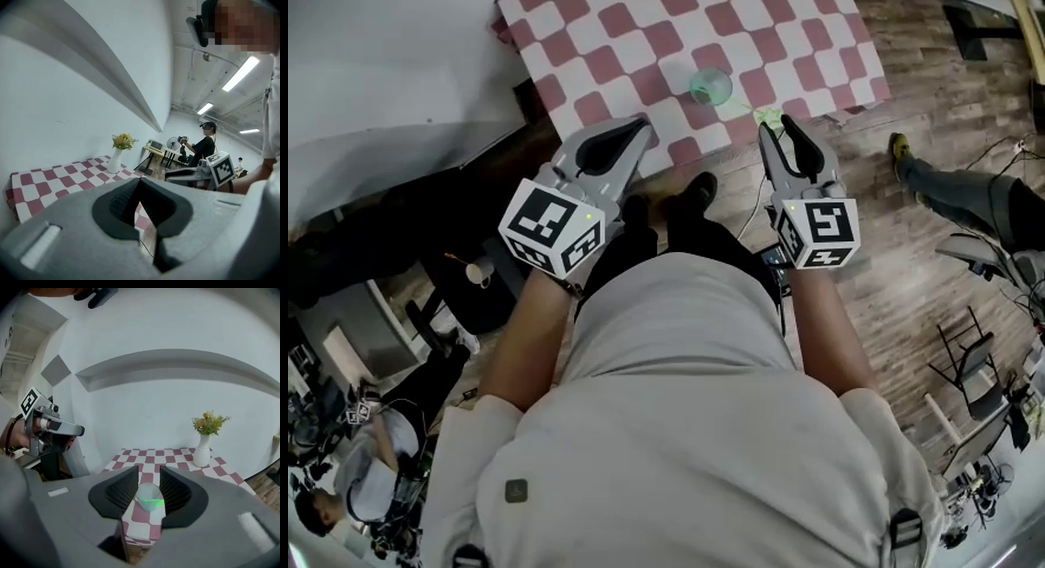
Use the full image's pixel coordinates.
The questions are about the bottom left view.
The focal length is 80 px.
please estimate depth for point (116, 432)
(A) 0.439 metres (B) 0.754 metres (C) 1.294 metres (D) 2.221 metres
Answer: (B)
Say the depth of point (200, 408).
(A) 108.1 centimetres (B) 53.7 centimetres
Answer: (B)
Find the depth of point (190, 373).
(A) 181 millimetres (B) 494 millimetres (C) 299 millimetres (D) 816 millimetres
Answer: (B)
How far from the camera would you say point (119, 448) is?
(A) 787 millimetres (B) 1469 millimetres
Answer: (A)
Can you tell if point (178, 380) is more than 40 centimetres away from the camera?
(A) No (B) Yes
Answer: (B)
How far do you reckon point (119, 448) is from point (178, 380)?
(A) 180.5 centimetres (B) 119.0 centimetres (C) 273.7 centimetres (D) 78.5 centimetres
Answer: (D)
